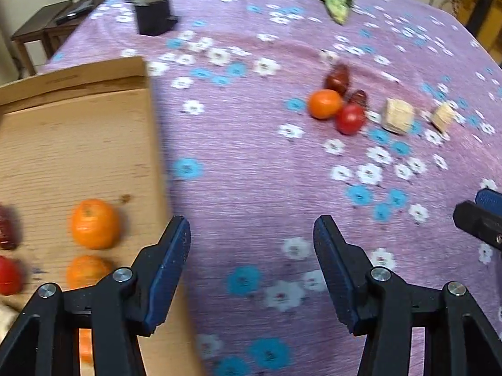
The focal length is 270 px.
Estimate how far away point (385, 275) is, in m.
0.072
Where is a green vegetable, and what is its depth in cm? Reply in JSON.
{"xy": [337, 1], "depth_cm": 43.7}
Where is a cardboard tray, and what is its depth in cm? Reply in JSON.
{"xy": [52, 141], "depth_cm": 21.4}
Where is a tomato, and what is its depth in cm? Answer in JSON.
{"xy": [352, 117], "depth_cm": 24.7}
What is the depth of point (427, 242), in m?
0.193
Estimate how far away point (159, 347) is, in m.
0.134
